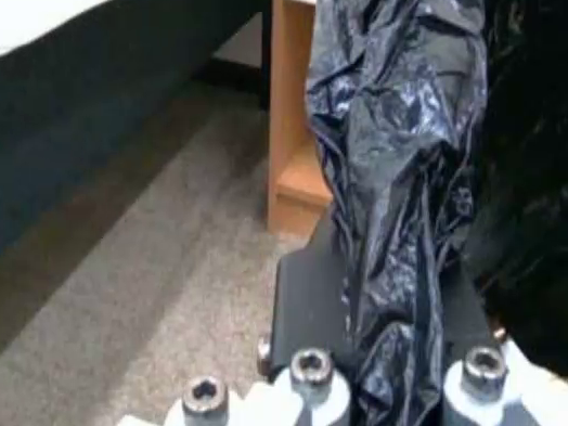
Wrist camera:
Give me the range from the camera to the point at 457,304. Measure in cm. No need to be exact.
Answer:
It's 11 cm away.
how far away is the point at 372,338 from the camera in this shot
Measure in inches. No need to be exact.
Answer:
Depth: 4 in.
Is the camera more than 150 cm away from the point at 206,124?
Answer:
No.
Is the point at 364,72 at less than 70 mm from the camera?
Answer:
No.
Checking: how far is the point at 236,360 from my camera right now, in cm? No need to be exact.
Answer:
It's 65 cm away.
